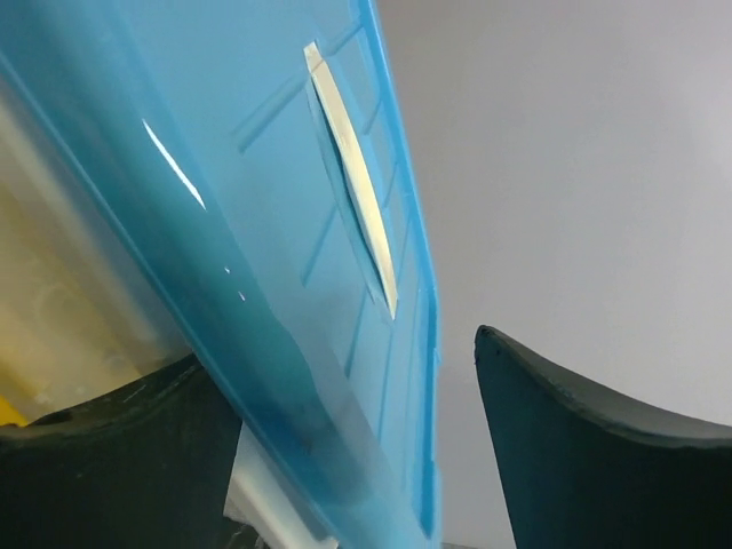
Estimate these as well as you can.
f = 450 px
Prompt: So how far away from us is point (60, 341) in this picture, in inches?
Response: Somewhere near 4.7 in.

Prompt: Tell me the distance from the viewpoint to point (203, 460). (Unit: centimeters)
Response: Estimated at 10.3 cm.

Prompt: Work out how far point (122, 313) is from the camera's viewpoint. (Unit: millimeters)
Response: Estimated at 101 mm.

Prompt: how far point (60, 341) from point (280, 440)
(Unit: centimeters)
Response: 6.6 cm or so.

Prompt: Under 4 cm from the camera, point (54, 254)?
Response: No

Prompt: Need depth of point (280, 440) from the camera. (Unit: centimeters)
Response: 10.8 cm or so.

